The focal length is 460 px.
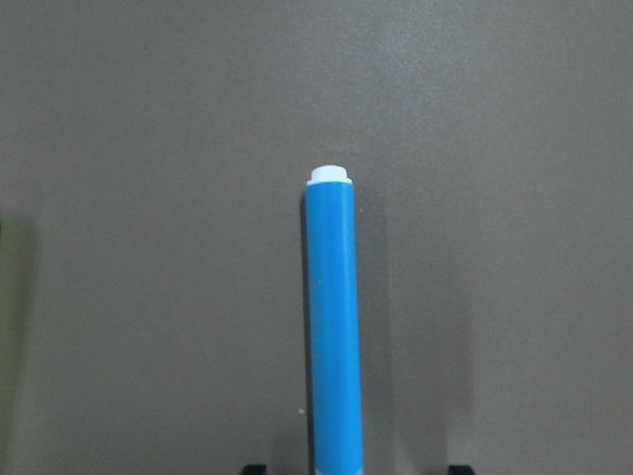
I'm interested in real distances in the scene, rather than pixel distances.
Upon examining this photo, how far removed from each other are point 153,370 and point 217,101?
0.092 meters

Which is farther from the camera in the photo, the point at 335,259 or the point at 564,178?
the point at 564,178

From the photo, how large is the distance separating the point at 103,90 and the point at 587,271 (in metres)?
0.178

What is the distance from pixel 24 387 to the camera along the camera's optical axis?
5.79 inches

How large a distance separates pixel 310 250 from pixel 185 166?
0.168ft

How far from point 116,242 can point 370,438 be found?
10.7 cm

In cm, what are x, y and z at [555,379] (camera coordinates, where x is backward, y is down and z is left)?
(-15.7, 5.0, -8.2)

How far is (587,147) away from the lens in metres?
0.162

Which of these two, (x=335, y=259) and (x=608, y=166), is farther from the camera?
(x=608, y=166)

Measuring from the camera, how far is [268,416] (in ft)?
0.494

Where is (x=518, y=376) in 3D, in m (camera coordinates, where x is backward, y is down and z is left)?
(-0.157, 0.048, -0.069)

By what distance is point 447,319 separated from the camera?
156 mm

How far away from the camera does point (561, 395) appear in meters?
0.157

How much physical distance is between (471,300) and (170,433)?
0.110m

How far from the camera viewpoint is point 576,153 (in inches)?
6.36

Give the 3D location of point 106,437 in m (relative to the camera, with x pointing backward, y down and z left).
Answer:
(-0.148, 0.066, 0.068)

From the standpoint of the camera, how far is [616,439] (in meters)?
0.158

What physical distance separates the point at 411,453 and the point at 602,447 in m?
0.067

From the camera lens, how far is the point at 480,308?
0.515 feet

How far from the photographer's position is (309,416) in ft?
0.496
